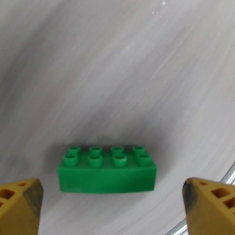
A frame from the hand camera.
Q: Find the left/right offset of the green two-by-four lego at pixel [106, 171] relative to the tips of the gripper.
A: left: 0.4 cm
